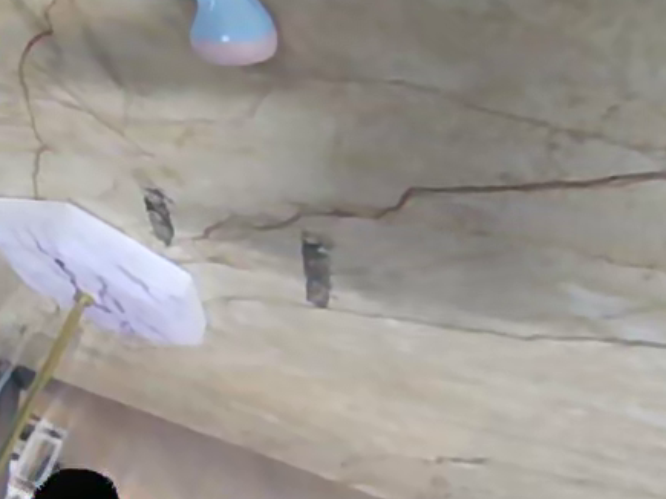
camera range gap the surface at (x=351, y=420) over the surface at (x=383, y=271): 15.9 centimeters
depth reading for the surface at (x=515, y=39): 14.4 centimeters
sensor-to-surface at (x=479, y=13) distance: 14.2 centimeters
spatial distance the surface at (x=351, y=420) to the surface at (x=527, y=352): 16.2 centimeters
